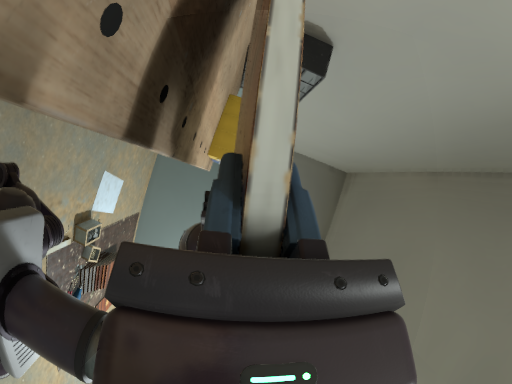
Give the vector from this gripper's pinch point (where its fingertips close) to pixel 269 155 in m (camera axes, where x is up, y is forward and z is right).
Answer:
(0.008, -0.045, 0.006)

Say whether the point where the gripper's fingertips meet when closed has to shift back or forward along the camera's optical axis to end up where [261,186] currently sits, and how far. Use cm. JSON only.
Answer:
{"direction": "back", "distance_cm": 4.4}

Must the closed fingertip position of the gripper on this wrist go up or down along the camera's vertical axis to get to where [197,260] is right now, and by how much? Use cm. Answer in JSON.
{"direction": "down", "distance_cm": 2.5}

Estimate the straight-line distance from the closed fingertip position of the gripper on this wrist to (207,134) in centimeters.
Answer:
50.9

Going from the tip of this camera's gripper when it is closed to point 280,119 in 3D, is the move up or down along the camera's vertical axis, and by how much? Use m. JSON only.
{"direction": "up", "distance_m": 0.023}

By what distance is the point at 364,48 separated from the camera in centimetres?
68.8

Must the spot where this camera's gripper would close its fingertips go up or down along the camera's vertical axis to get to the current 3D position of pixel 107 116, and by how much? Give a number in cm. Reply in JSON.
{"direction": "up", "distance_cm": 4.1}

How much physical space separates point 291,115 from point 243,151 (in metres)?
0.044

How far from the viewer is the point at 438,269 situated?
4.187 ft

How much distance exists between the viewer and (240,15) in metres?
0.360

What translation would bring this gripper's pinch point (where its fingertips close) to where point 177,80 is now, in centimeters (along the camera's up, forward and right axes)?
(11.2, 8.4, -8.2)

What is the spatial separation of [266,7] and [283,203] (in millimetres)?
102

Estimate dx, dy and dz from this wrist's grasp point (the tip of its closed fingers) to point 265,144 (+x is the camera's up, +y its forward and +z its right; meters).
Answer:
(0.012, -0.045, 0.005)

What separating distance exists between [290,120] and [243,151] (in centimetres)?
4.3

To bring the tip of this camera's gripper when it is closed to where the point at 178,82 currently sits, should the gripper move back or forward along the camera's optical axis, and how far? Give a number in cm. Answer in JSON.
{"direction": "forward", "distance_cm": 8.9}

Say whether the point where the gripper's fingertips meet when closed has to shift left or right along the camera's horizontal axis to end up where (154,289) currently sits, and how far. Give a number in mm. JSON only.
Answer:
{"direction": "left", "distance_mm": 26}

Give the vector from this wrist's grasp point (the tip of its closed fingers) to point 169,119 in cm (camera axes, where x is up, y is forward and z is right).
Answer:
(7.7, 11.1, -9.8)

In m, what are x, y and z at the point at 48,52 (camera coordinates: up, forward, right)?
(0.053, 0.051, -0.079)

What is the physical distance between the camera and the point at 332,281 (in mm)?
65

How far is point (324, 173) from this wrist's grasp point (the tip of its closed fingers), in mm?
3196
